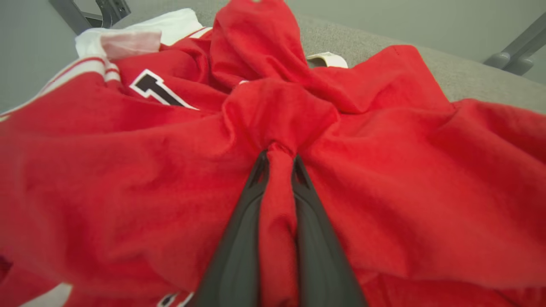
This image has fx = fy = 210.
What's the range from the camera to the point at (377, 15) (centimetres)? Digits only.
39.6

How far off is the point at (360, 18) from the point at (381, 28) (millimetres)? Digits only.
56

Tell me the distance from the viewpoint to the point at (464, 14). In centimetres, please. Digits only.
37.2

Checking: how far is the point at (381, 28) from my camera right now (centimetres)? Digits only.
42.4

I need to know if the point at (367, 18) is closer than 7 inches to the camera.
No

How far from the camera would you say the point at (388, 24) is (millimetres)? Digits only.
414

